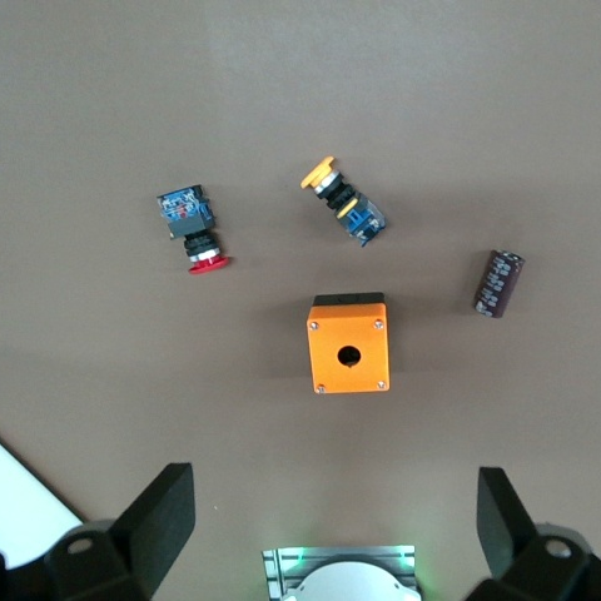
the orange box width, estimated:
0.071 metres.
